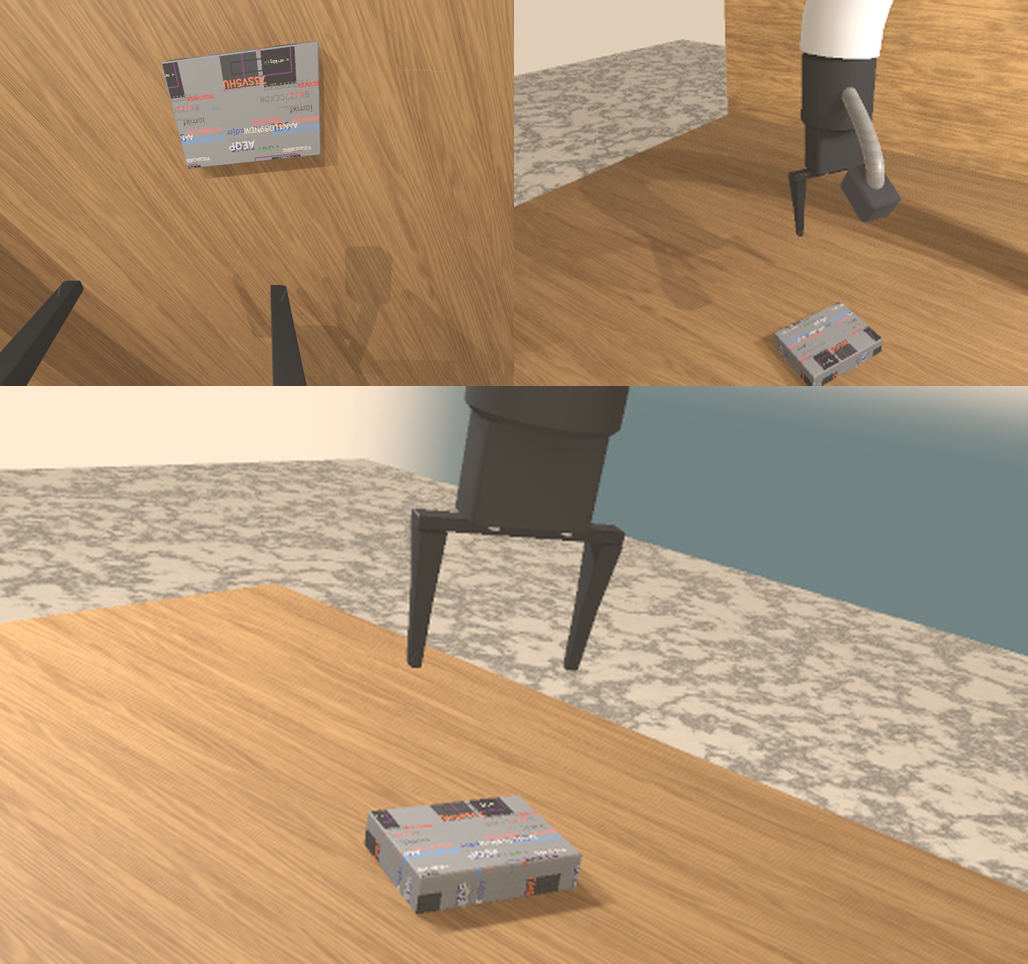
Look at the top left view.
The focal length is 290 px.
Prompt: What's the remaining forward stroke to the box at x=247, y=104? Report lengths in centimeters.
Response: About 11.2 cm.

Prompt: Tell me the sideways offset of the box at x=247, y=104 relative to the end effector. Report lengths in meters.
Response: 0.023 m right.

